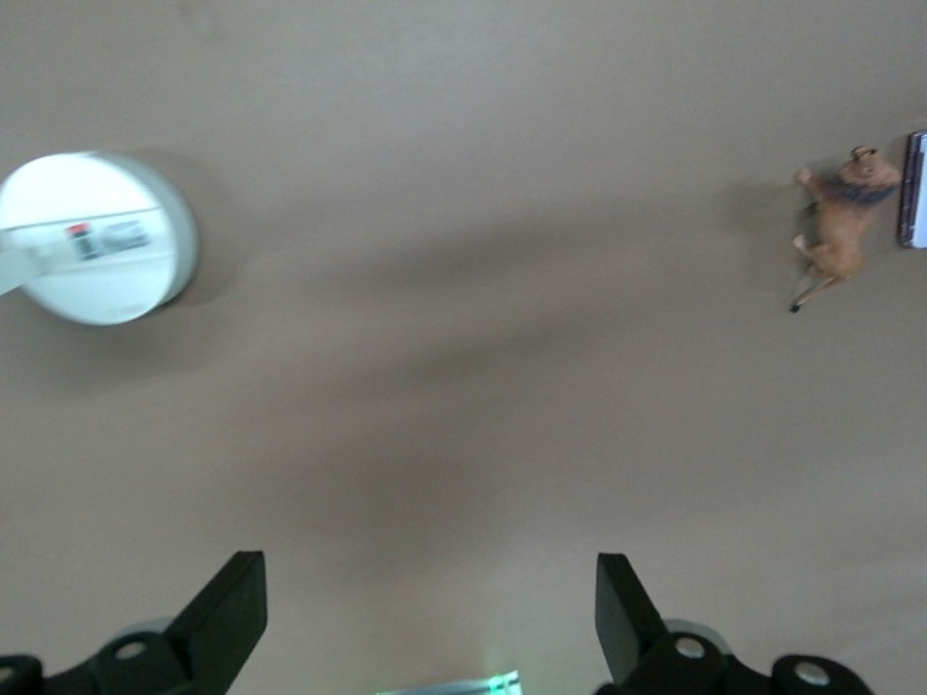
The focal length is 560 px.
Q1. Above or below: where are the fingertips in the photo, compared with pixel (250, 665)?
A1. above

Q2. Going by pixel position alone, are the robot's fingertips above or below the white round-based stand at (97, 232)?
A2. below

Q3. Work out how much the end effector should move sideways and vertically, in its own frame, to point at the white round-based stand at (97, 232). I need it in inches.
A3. left by 9.9, up by 5.0

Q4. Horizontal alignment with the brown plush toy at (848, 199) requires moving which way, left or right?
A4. right

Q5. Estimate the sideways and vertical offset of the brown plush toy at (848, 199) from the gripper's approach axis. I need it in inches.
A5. right by 10.4, up by 5.8

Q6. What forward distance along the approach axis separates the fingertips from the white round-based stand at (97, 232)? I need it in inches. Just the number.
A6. 9.4

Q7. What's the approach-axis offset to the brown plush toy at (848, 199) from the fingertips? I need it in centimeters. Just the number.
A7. 22.3

